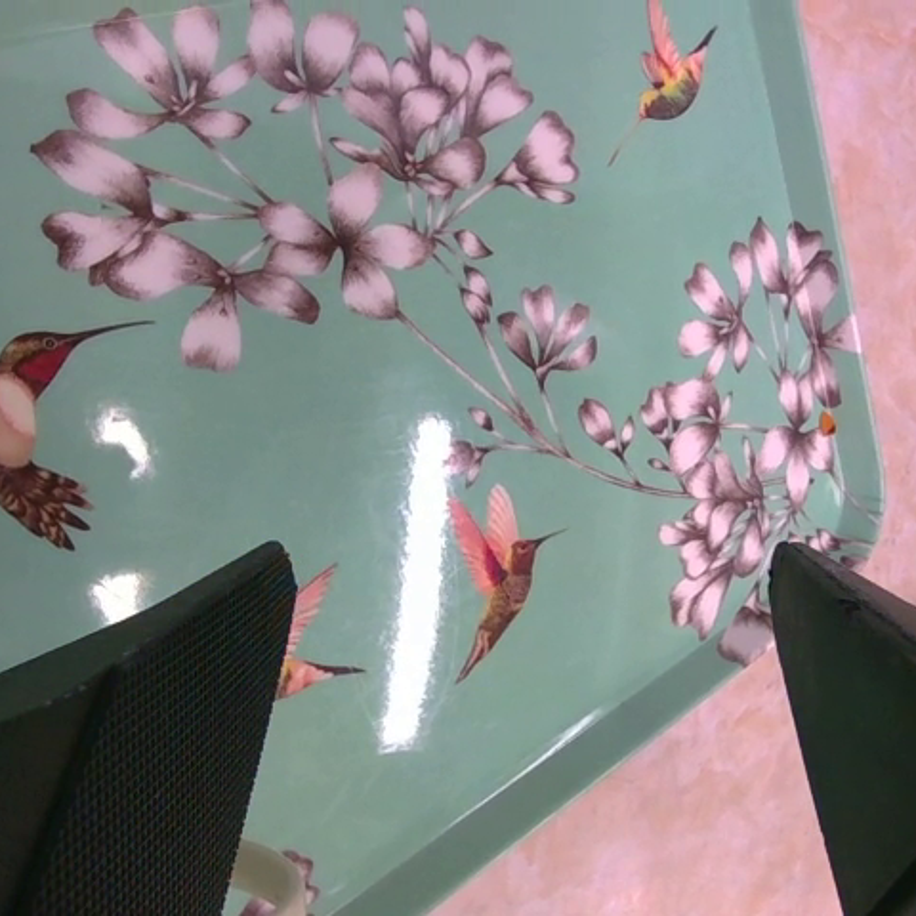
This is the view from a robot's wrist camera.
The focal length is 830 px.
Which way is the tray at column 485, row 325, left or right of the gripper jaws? left
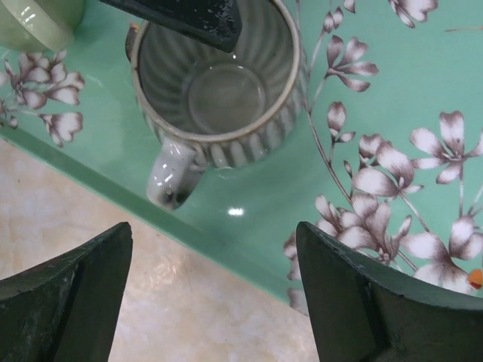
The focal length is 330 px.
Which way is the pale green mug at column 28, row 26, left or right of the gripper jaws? left
